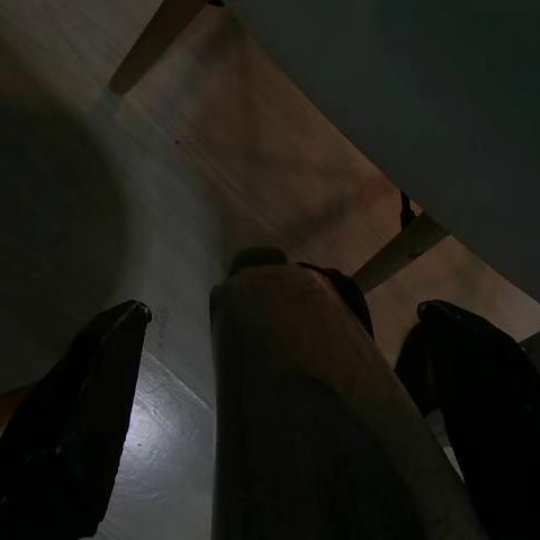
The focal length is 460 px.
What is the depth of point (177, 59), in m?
0.52
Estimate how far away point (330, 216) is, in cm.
53.8
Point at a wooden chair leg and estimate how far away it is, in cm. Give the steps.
Pixel: (144, 47)
Edges: (143, 31), (165, 50)
Span in the image = √((165 − 143)² + (50 − 31)²) = 29 px
Actual span ≈ 2.8 cm
Distance from the camera = focal length × actual span ÷ span in the image = 460 × 2.8 ÷ 29 = 44.4 cm
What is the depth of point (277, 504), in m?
0.10
